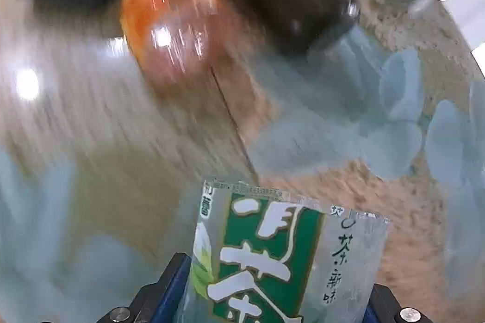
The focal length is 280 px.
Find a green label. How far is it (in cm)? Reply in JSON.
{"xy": [270, 240], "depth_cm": 5.9}
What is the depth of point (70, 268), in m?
0.154
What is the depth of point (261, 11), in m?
0.170
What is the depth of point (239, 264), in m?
0.060
